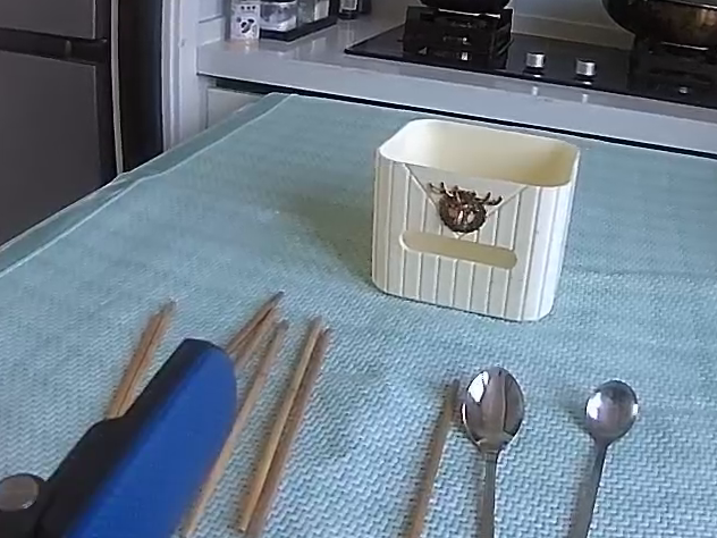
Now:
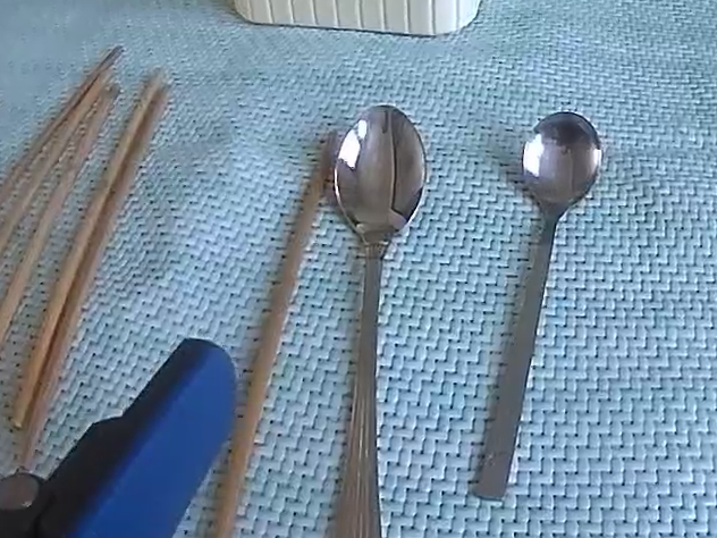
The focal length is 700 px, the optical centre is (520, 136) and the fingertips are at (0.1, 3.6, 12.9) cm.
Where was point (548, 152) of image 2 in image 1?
[603, 405]
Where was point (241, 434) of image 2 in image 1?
out of view
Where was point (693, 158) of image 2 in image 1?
[697, 415]
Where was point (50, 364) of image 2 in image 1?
[264, 498]
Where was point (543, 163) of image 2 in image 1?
[600, 412]
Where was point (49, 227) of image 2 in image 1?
[248, 411]
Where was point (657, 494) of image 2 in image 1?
out of view
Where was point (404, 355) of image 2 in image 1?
[509, 516]
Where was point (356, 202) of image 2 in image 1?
[479, 426]
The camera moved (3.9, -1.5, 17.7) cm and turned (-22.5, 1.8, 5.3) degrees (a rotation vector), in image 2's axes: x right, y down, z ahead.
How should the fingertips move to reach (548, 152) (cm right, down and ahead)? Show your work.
In image 1: (603, 405)
Lens distortion: too large to triangulate
Estimated depth ≈ 31.3 cm
Right of the camera = (x - centre x) * depth / focal length = (548 - 520) * 31.3 / 700 = 1.3 cm
Down from the camera = (y - centre y) * depth / focal length = (152 - 136) * 31.3 / 700 = 0.7 cm
Offset = (right, down, depth) - fingertips = (1.3, 0.7, 31.3) - (0.1, 3.6, 12.9) = (1.2, -2.9, 18.4) cm
Between the fingers? no
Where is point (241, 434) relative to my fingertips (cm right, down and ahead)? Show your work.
In image 1: out of view, so can't triangulate
Estimated depth ≈ 21.3 cm
Right of the camera ≈ -9.7 cm
Down from the camera ≈ 10.3 cm
Offset = (right, down, depth) - fingertips = (-9.7, 10.3, 21.3) - (0.1, 3.6, 12.9) = (-9.8, 6.7, 8.4) cm
Between the fingers? no
